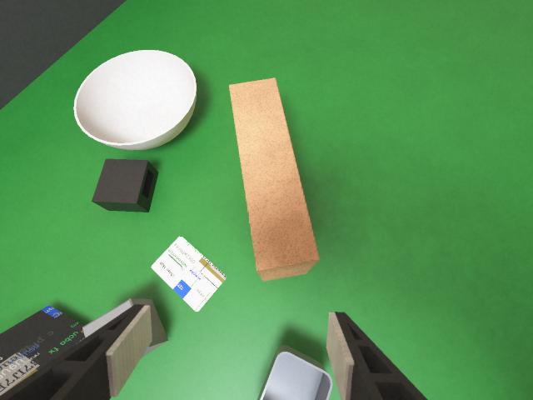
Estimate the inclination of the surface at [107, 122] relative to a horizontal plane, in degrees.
48°
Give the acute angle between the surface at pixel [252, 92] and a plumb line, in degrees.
90°
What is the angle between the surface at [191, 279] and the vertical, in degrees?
90°
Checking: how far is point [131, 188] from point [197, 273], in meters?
0.141 metres
